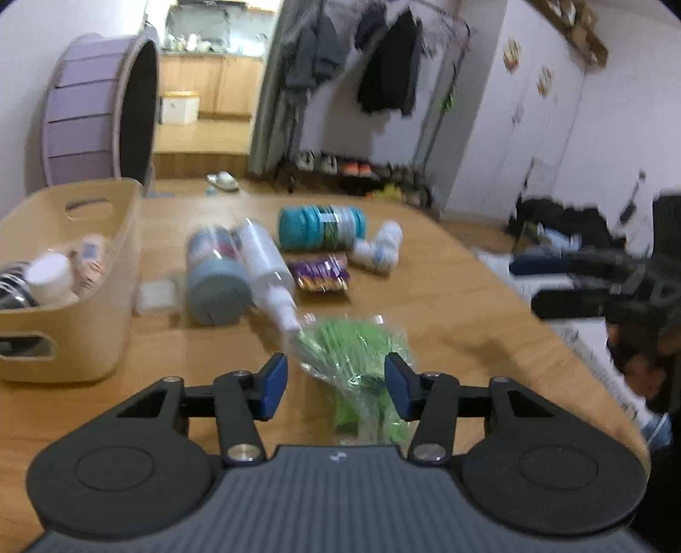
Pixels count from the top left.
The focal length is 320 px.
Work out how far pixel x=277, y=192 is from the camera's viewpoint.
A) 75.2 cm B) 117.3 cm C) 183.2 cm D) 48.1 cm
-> C)
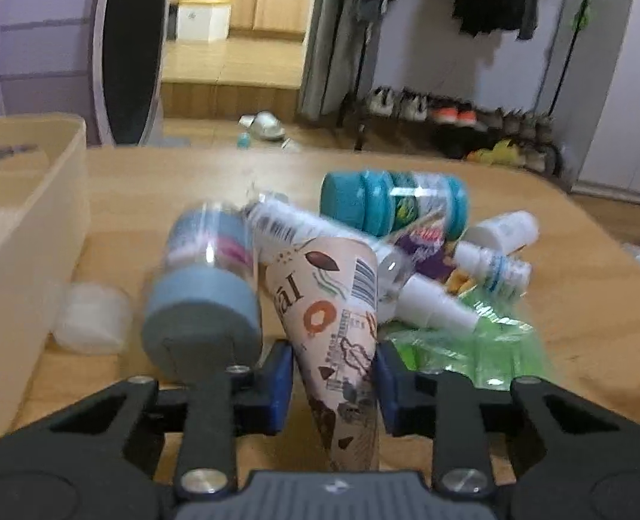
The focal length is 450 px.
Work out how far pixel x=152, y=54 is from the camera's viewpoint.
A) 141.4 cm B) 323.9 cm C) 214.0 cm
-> A)
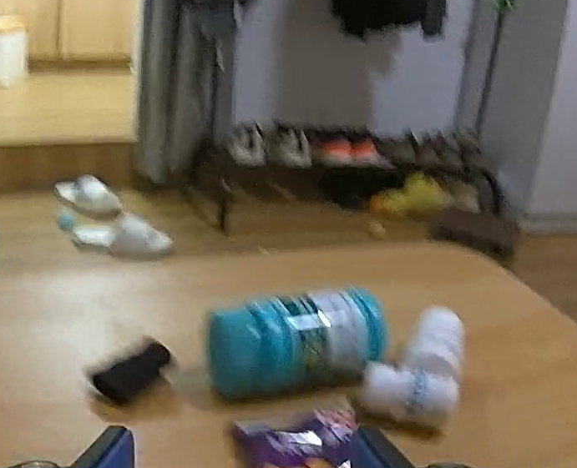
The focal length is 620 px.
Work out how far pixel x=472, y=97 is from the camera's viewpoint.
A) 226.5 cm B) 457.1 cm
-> A)
